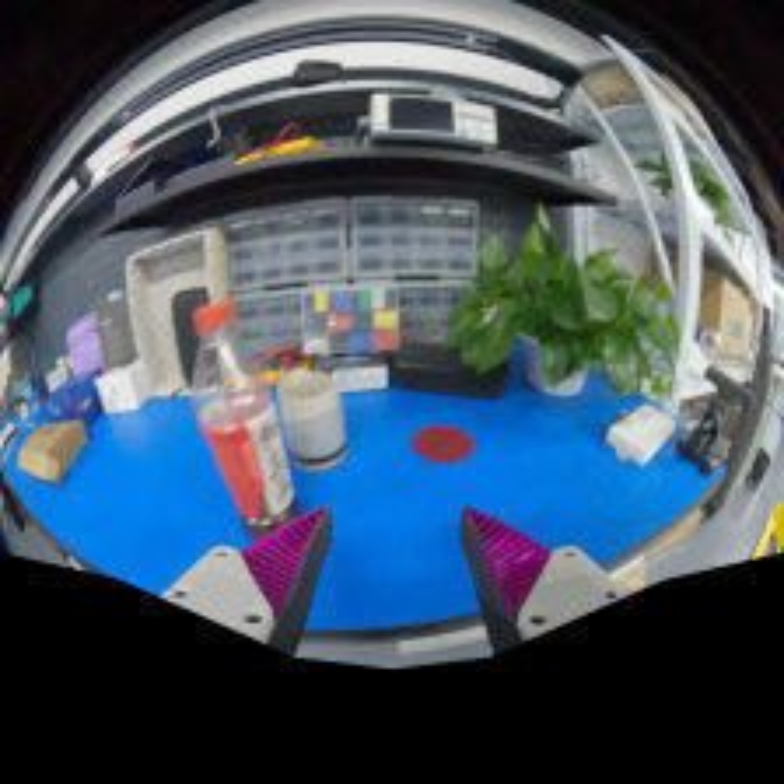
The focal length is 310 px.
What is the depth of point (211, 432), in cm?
19.3
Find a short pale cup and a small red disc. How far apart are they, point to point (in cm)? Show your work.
Short pale cup: at (316, 421), depth ≈ 35.0 cm
Small red disc: at (442, 442), depth ≈ 42.6 cm
Gap across the image ≈ 16.4 cm
Depth gap = 42.6 - 35.0 = 7.6 cm
Distance = sqrt(gap across the image^2 + depth gap^2) = sqrt(16.4^2 + 7.6^2) = 18.1 cm
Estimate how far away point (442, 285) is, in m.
0.642
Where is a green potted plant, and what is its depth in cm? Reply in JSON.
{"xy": [572, 309], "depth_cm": 37.4}
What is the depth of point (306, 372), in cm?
39.0
